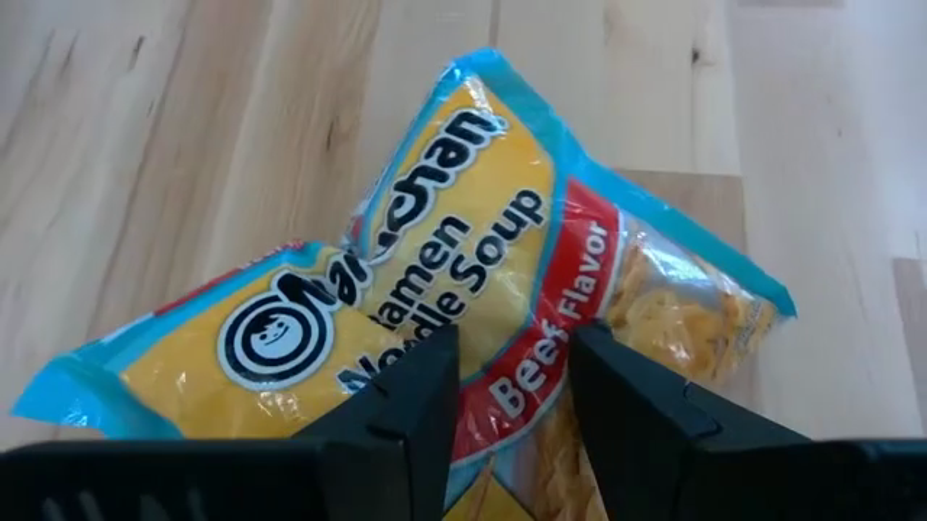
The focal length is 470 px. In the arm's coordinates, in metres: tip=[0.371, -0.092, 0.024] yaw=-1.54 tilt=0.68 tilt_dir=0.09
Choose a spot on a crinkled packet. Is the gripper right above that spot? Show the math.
Crinkled packet: pixel (513, 245)
Going straight down, the gripper lands at: (511, 347)
Gap right in the picture ~ 0.001 m
Gap up in the picture ~ 0.021 m
Picture right, in the arm's axes = (cos(yaw), sin(yaw)) = (cos(-1.54), sin(-1.54)) = (0.031, -1.000)
Picture up, in the arm's axes = (-sin(yaw), cos(yaw)) = (1.000, 0.031)
Move = gap right * picture right + gap up * picture up = 0.001 * (0.031, -1.000) + 0.021 * (1.000, 0.031) = (0.021, 0.000) m
New position = tip + move = (0.371, -0.092) + (0.021, 0.000) = (0.392, -0.092) m
Distance to move = sqrt(0.021**2 + 0.000**2) = 0.021 m
Lined up (within 0.02 m)? 0.021 >= 0.02, so no
